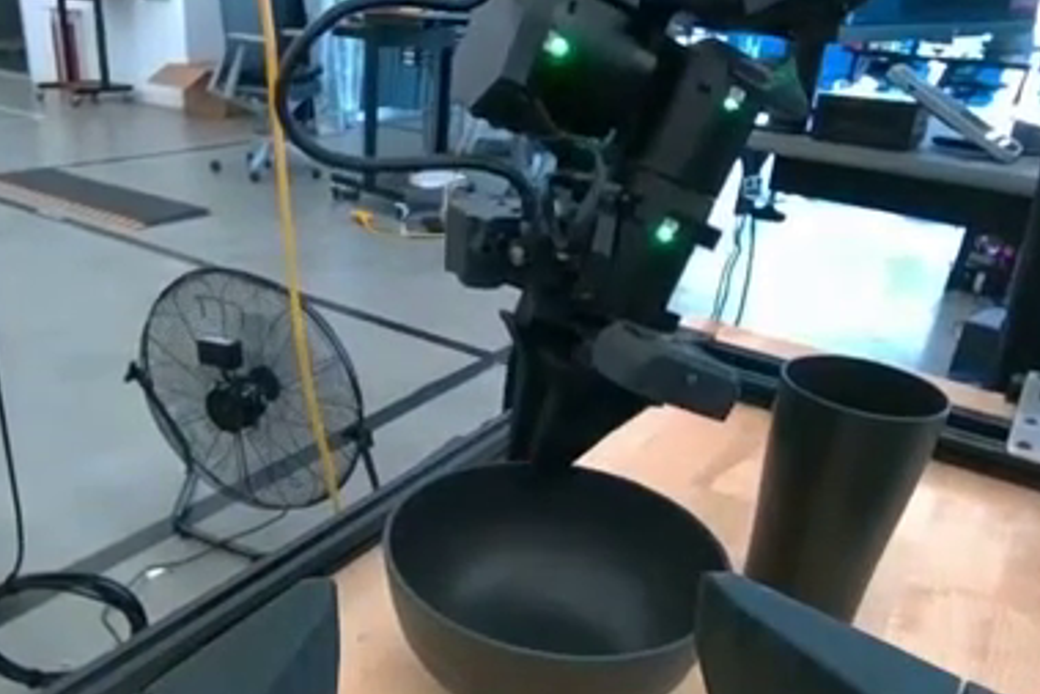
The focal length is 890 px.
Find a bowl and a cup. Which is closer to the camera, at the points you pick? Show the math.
Bowl: at (547, 563), depth ≈ 44.9 cm
Cup: at (827, 410), depth ≈ 40.6 cm
Depths: 40.6 < 44.9
Closer to the camera: cup
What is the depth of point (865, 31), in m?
1.01
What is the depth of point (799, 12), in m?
0.35
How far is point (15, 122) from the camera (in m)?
6.13
